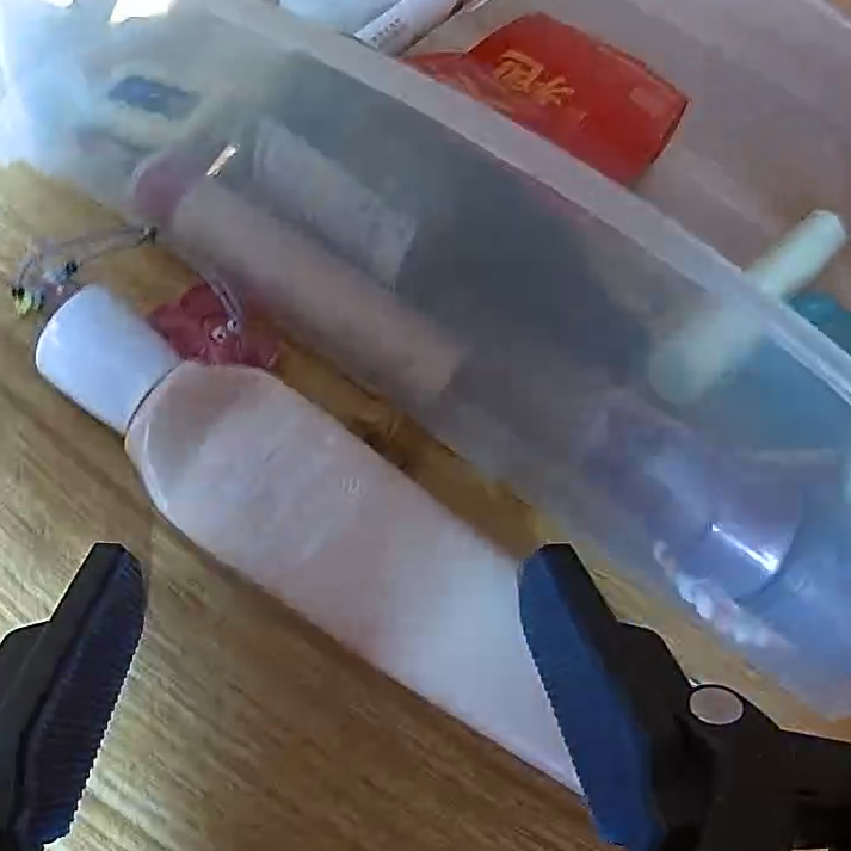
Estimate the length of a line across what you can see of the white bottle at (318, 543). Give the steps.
True size ≈ 3.1 cm
Opposite edges: (280, 599), (379, 457)
Apparent size = √((379 - 280)² + (599 - 457)²) = 173 px
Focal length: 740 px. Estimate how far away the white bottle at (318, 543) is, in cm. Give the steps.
Distance = focal length × true size / apparent size = 740 × 3.1 / 173 = 13.3 cm
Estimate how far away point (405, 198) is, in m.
0.108
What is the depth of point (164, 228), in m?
0.163
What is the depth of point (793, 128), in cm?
18.8
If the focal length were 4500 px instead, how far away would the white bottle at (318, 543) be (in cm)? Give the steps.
Distance = focal length × true size / apparent size = 4500 × 3.1 / 173 = 80.6 cm
